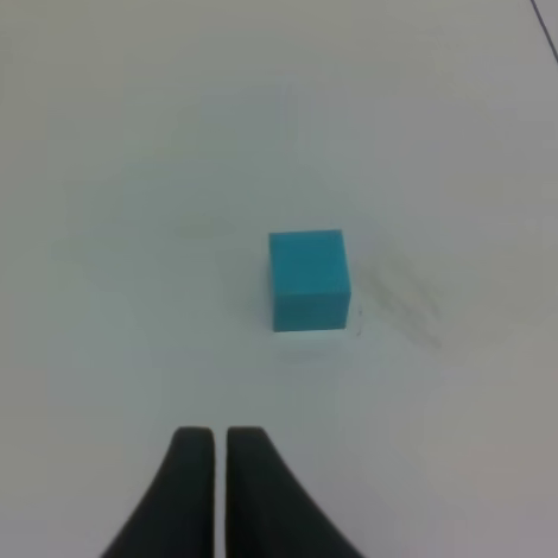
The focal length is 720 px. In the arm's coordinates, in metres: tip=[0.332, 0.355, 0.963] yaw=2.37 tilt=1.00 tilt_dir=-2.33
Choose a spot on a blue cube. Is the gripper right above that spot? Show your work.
Blue cube: at (309, 260)
Going straight down, the gripper lands: below the image
Offset right in the image ≈ 0.046 m
Offset up in the image ≈ 0.169 m
Image right, in the arm's axes = (cos(yaw), sin(yaw)) = (cos(2.37), sin(2.37)) = (-0.717, 0.697)
Image up, in the arm's axes = (-sin(yaw), cos(yaw)) = (-0.697, -0.717)
Move = offset right · image right + offset up · image up = 0.046 · (-0.717, 0.697) + 0.169 · (-0.697, -0.717) = (-0.151, -0.089) m
New position = tip + move = (0.332, 0.355) + (-0.151, -0.089) = (0.181, 0.266) m
Distance to move = √((-0.151)² + (-0.089)²) = 0.175 m
Lined up (within 0.02 m)? 0.175 ≥ 0.02, so no
